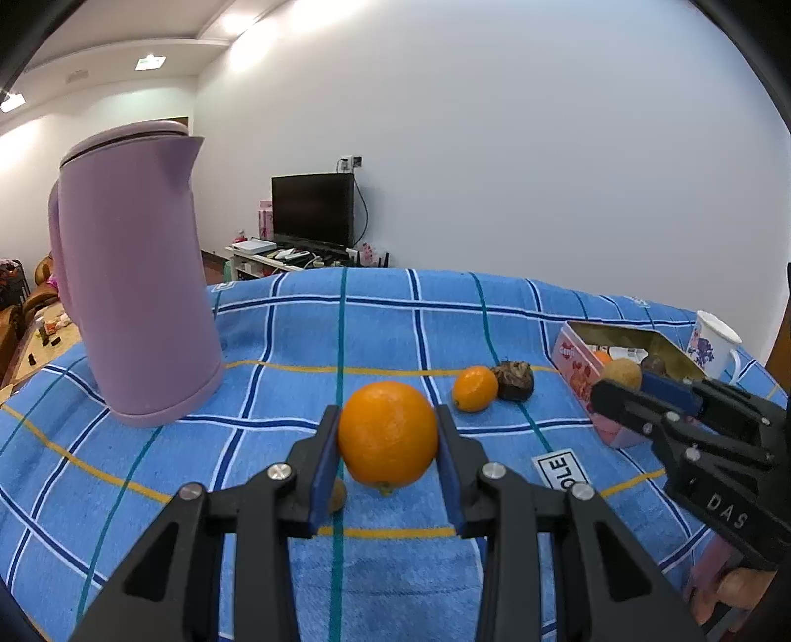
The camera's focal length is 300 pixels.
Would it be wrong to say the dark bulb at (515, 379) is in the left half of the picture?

yes

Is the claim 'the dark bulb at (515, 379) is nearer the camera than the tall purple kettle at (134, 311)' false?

yes

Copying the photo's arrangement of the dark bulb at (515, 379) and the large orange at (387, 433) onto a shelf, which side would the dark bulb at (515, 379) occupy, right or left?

right

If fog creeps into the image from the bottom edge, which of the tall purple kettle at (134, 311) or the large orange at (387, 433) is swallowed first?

the large orange

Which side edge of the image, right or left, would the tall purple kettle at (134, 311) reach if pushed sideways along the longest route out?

right

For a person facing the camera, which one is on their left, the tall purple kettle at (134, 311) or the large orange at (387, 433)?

the large orange

